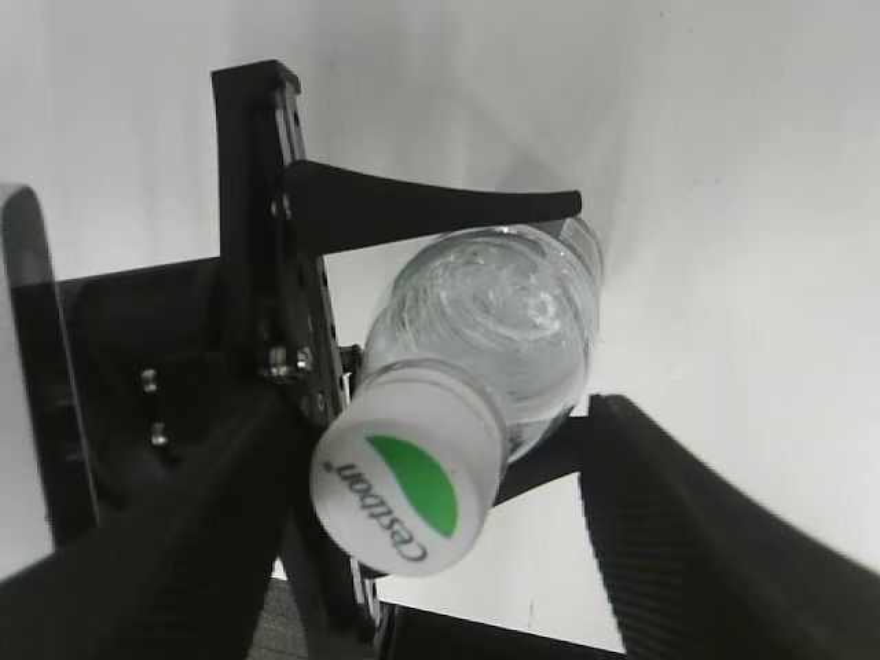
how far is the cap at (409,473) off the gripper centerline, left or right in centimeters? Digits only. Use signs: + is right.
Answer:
-0.5
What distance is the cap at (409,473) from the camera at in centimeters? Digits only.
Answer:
10.9
